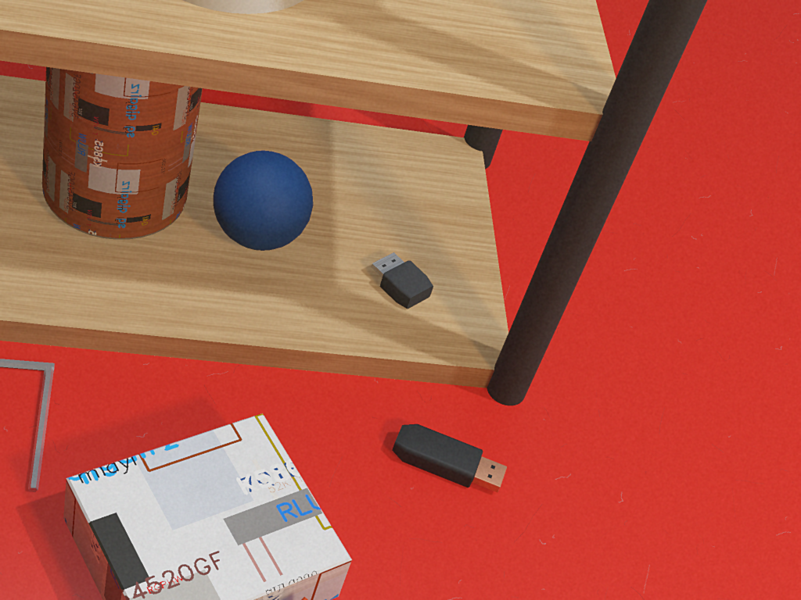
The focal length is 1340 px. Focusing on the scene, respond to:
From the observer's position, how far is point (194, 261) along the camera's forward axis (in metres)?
0.611

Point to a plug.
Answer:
(403, 280)

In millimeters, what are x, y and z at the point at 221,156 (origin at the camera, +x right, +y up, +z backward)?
(-88, 71, -662)

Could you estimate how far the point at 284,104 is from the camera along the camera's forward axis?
2.364ft

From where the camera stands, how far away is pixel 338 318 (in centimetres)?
60.6

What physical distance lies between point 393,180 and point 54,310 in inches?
7.46

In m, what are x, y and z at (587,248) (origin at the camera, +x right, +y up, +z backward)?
(0.075, 0.021, -0.539)

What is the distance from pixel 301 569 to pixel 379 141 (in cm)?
27.1

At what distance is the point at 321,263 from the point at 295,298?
0.089 feet

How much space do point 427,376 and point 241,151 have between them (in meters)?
0.154

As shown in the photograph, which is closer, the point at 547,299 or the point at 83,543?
the point at 83,543

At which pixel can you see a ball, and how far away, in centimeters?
(263, 200), 59.1 centimeters

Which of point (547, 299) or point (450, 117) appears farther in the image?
point (547, 299)

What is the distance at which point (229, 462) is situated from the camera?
52.1cm

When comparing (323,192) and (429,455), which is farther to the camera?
(323,192)

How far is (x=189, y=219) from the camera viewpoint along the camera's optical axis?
24.71 inches

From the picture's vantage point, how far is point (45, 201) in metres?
0.615

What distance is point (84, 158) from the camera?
22.45 inches

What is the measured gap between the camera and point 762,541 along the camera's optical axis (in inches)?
23.24
